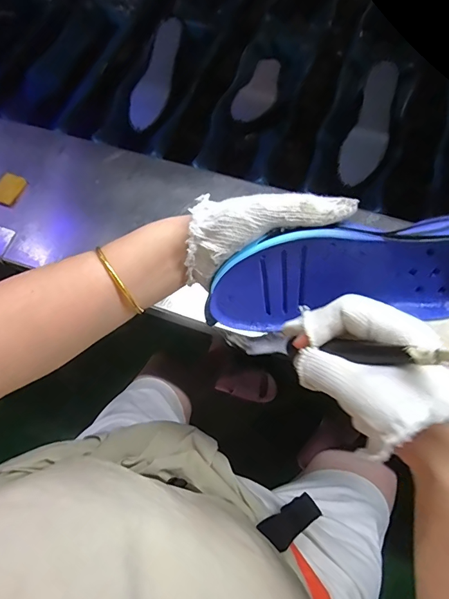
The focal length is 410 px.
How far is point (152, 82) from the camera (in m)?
0.731
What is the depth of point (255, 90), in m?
0.662
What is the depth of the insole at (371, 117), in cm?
66.2
